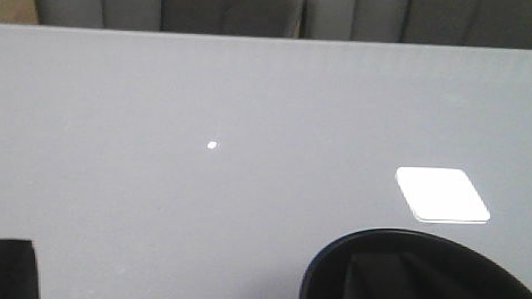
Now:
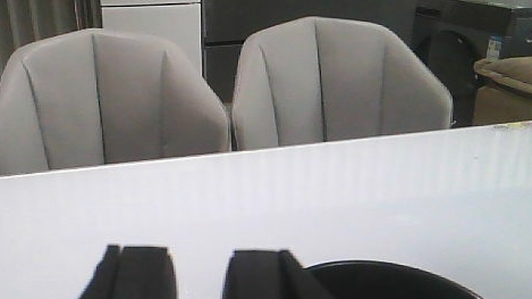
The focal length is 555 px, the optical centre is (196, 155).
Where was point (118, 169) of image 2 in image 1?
[176, 40]
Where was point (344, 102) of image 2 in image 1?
out of view
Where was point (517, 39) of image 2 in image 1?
out of view
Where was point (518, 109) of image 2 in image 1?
out of view
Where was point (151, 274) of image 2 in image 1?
on the gripper
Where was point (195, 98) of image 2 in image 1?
out of view
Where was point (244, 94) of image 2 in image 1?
out of view
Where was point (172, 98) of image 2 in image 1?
out of view
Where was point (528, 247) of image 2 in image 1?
out of view
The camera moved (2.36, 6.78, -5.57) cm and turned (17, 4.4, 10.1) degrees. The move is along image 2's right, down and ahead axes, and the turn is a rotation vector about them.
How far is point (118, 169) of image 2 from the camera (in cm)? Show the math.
Same point in image 1: (176, 40)
Lens distortion: small
With the camera's turn undone = (176, 40) rotated by (-17, -4.4, -10.1) degrees = (128, 214)
Disparity in y = 214 - 169 = 45 px
Pixels from centre = 214 - 155 = 59 px
Depth = (focal length * move down - pixels from centre * move ahead) / disparity = (555 * 6.78 - 59 * (-5.57)) / 45 = (3762.9 - (-328.63)) / 45 = 4091.53 / 45 = 90.9 cm
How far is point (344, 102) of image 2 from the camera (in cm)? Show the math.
Same point in image 1: out of view, so can't triangulate
Depth ~ 127.7 cm
